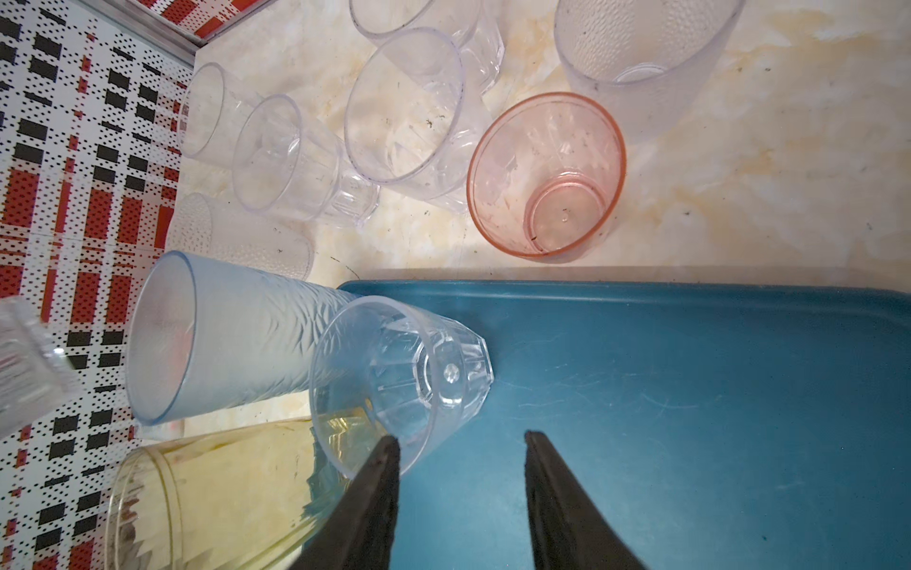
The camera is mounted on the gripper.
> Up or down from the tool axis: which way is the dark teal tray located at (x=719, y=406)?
The gripper should go down.
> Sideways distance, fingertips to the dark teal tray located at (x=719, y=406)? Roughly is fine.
Around 136 mm to the right.
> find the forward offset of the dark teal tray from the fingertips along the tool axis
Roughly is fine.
61 mm along the approach axis.
